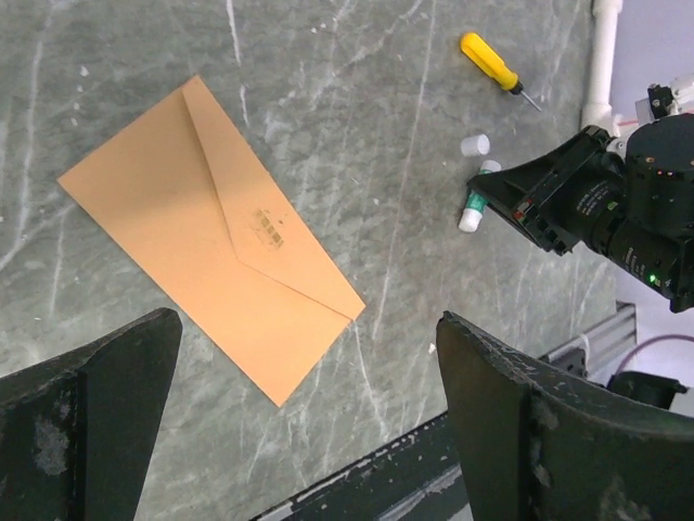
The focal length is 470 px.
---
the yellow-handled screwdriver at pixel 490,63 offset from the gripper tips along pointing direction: 15 inches
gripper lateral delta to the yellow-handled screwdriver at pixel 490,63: Right 7 inches
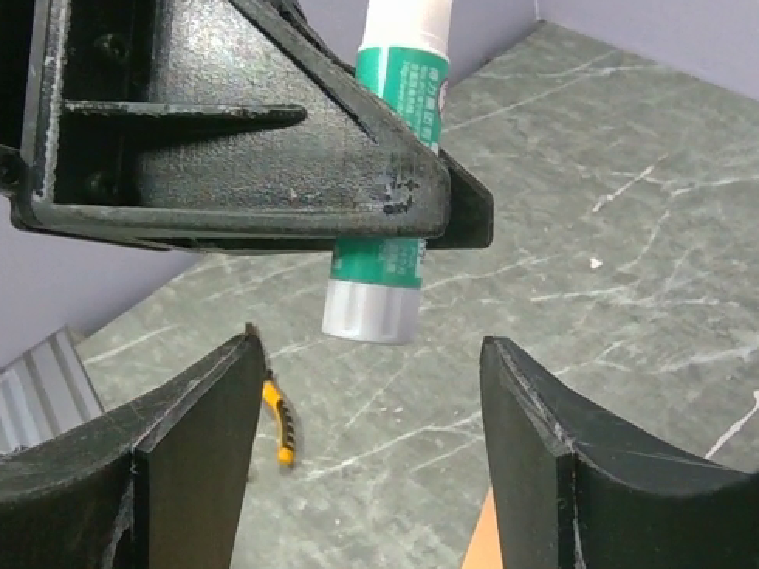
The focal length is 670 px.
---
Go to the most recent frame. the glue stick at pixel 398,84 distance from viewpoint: 5 inches
